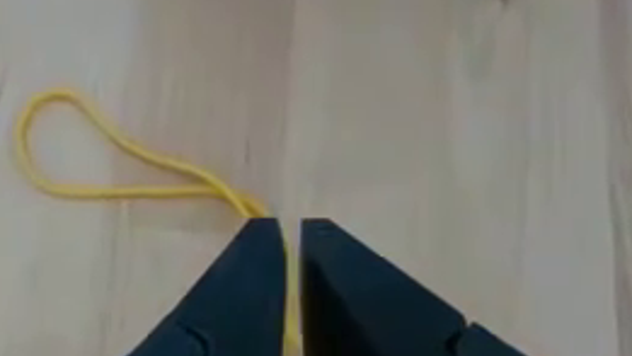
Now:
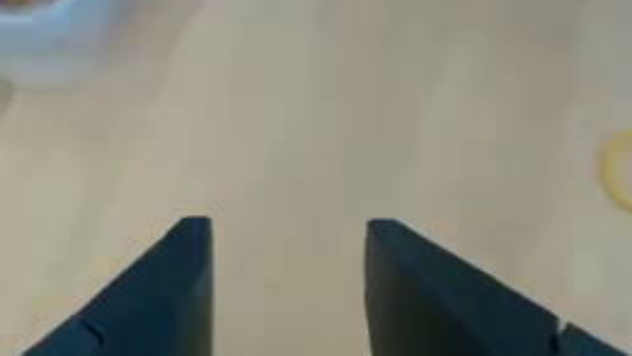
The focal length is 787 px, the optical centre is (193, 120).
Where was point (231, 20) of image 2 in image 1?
out of view
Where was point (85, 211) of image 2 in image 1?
out of view
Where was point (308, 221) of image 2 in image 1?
out of view
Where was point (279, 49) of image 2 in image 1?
out of view
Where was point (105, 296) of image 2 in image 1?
on the gripper
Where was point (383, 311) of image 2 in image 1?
on the gripper
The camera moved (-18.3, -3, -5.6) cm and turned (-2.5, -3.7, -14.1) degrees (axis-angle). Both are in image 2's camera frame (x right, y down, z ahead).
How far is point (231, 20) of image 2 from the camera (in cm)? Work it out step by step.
In image 1: out of view, so can't triangulate
Depth by eye ~ 29.3 cm
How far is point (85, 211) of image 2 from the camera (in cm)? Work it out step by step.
In image 1: out of view, so can't triangulate
Depth by eye ~ 27.0 cm
